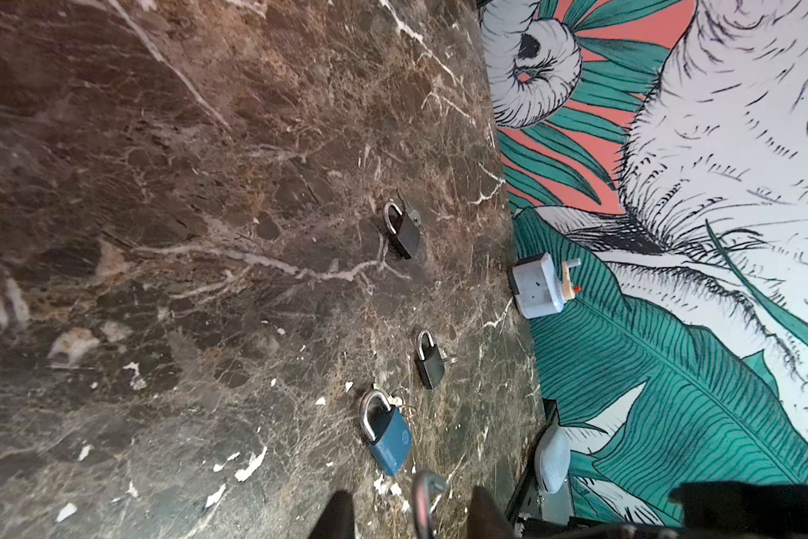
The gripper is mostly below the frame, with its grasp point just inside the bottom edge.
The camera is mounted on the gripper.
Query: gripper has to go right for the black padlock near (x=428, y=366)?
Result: yes
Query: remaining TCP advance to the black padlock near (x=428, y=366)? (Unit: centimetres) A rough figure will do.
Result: 23cm
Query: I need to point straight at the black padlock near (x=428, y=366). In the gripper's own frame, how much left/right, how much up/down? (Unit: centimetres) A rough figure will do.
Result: right 3cm; down 13cm
